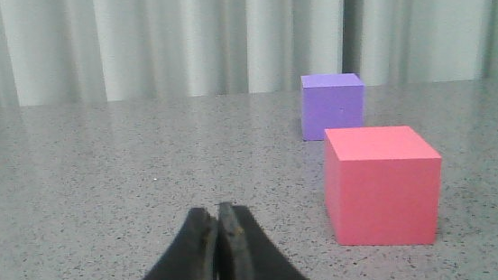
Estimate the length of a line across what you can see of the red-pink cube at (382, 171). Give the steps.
Real span: about 8.1 cm
Edges: (382, 127), (382, 244)
Span in the image = 244 - 127 = 117 px
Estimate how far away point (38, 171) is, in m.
0.45
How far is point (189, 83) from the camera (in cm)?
71.1
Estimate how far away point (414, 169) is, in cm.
26.9
